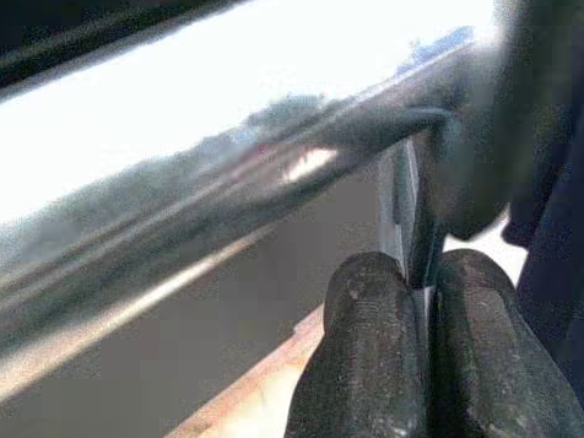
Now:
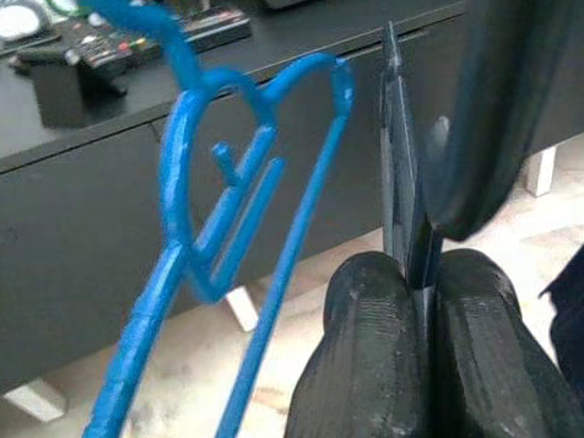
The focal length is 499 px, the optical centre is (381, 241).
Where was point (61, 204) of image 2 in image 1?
out of view
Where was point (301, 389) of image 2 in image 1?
on the gripper
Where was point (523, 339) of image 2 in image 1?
on the gripper
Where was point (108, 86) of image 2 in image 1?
out of view
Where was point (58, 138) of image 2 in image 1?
out of view
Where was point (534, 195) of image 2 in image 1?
hidden
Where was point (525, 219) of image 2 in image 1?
hidden
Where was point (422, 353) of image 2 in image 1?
on the gripper
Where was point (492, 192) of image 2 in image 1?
on the gripper
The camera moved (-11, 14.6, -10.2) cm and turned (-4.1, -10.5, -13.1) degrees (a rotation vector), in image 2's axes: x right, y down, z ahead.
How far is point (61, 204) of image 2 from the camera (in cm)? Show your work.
In image 1: out of view, so can't triangulate
Depth by eye: about 59.1 cm
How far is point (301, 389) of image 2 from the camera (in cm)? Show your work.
In image 1: it moves with the camera, so can't triangulate
Depth by eye: about 6.8 cm
